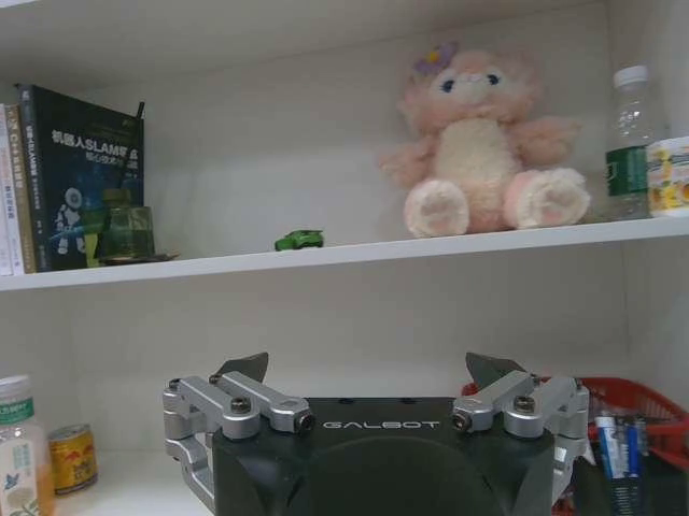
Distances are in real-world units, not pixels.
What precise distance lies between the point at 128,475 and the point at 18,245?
40.2 centimetres

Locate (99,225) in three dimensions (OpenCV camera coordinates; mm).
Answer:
(-376, -56, 642)

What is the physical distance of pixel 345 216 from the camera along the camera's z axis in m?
0.692

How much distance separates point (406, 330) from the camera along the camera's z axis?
0.684m

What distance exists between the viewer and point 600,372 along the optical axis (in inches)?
25.01

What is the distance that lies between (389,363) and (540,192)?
374 mm

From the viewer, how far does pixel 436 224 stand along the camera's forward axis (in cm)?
45.8

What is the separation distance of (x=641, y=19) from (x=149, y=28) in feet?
2.108

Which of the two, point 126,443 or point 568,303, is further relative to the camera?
point 126,443

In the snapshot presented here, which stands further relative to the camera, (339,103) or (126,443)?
(126,443)

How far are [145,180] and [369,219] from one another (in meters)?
0.411

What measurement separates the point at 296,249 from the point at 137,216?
0.313 m

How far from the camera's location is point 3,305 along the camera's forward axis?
0.674 metres

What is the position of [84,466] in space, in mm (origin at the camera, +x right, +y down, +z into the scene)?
(-408, 320, 655)

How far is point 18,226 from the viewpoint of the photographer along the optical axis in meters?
0.587

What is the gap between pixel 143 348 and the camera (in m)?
0.772

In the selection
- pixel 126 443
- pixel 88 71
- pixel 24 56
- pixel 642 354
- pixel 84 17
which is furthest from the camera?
pixel 126 443

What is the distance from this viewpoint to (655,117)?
1.589 ft

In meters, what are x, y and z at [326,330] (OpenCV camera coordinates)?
(-0.032, 0.115, 0.708)

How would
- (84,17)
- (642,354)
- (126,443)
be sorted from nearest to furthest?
(84,17) < (642,354) < (126,443)

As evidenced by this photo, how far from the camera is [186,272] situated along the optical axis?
0.487 m

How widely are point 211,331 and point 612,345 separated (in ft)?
2.127
